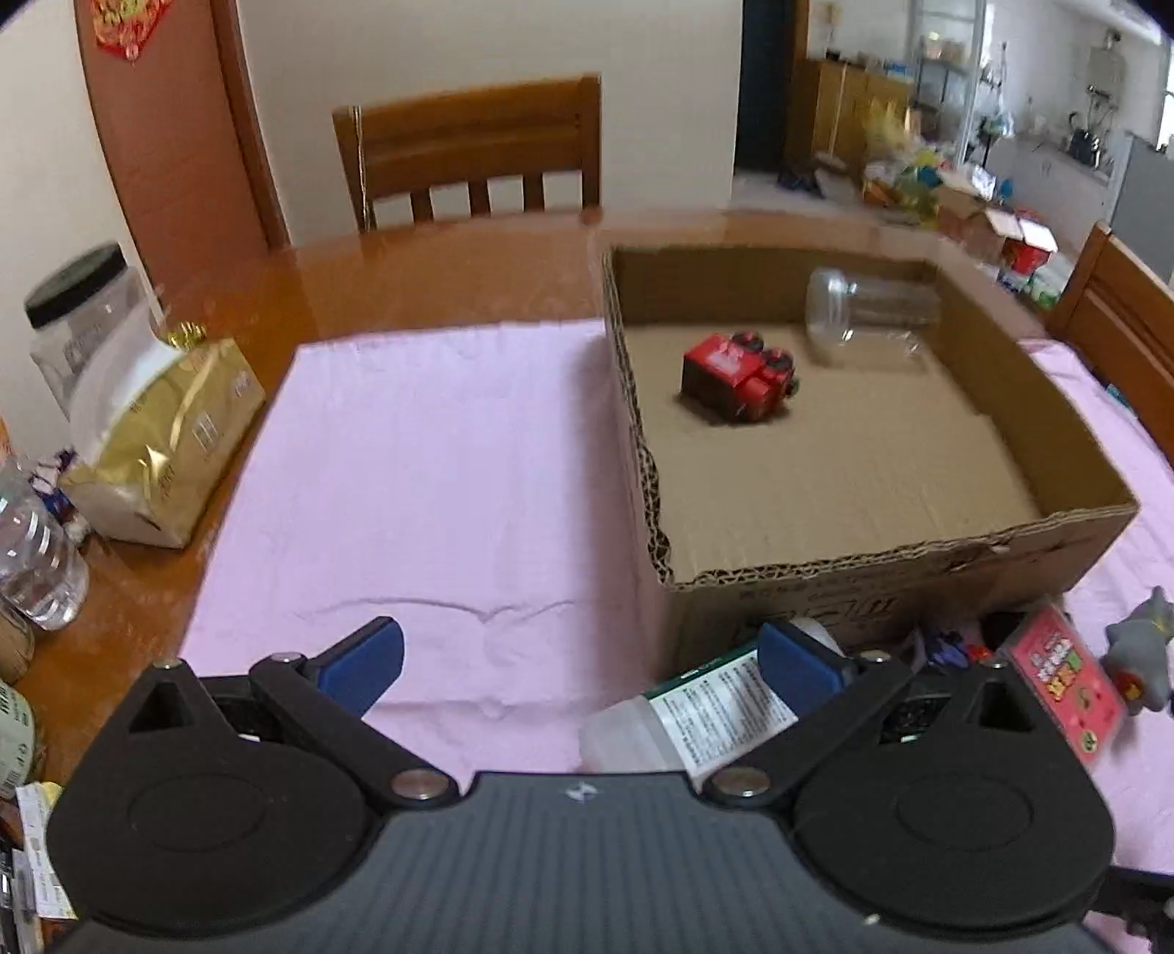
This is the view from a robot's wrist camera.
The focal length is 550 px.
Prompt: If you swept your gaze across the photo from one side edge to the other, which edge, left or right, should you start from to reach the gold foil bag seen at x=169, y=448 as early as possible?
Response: left

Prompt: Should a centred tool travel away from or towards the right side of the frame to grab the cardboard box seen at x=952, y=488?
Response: towards

